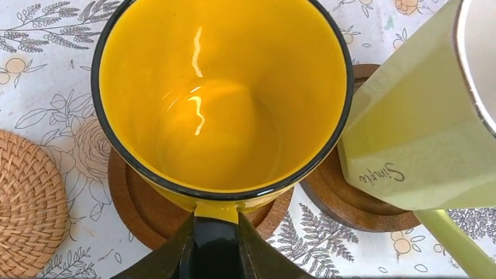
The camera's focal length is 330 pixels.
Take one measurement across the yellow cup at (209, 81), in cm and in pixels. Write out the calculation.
Actual size ~ 8.2 cm
Edge pixels: (99, 81), (346, 81)
Size in pixels = 346 - 99 = 247 px
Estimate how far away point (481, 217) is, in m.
0.22
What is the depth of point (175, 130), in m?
0.17
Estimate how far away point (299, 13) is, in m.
0.12
